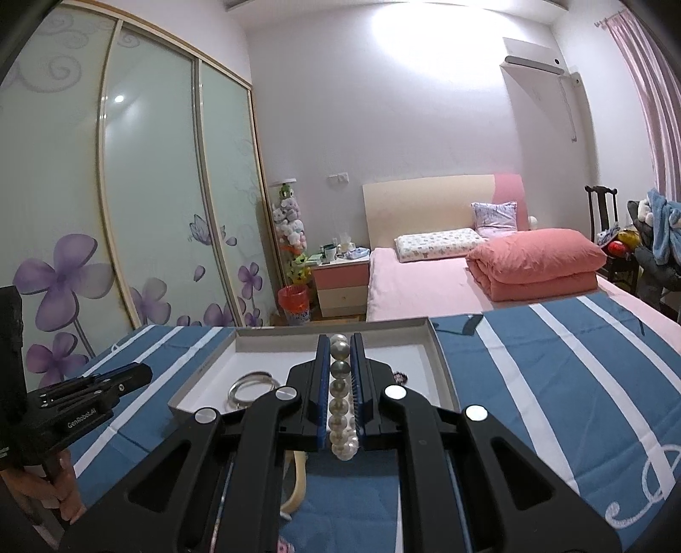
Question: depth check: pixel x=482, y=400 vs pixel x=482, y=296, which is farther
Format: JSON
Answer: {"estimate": "pixel x=482, y=296"}

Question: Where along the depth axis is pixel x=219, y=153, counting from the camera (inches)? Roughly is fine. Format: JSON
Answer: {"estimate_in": 63}

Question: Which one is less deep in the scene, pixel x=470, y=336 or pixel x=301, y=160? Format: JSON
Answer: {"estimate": "pixel x=470, y=336"}

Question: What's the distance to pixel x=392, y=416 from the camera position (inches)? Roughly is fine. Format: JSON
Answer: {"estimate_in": 3}

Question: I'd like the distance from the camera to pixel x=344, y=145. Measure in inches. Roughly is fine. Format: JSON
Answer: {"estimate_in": 82}

